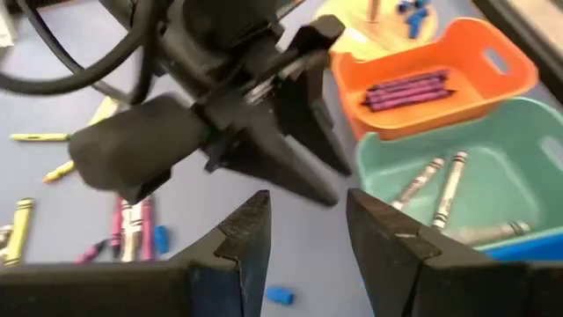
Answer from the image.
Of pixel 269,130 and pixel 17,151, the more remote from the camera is pixel 17,151.
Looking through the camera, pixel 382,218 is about 0.078 m away.
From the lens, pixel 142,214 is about 0.284 m away.
